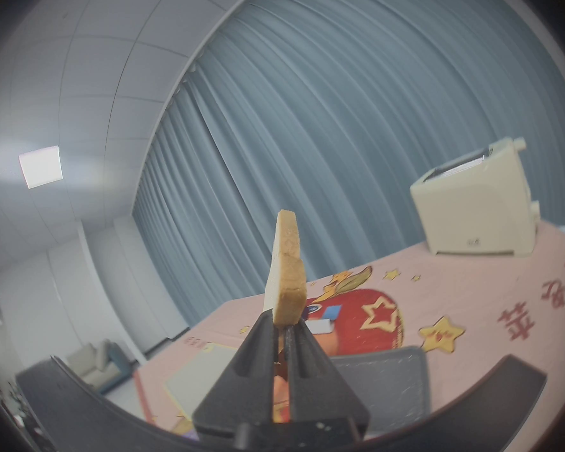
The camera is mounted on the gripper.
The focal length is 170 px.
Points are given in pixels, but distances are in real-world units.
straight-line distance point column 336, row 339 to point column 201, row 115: 171 centimeters
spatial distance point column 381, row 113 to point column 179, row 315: 417 centimeters
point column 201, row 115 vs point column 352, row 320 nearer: Point column 352, row 320
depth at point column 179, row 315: 283 centimeters
